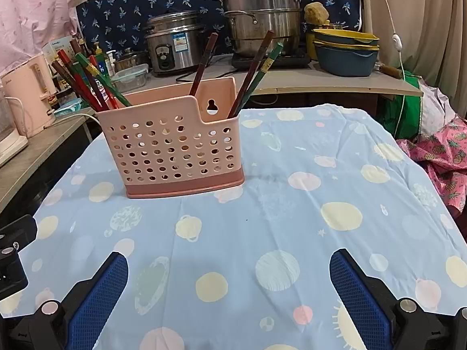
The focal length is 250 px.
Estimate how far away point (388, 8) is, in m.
0.718
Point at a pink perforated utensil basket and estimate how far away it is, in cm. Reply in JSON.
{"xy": [173, 143], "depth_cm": 31.2}
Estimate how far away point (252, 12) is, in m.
0.673
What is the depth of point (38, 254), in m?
0.287
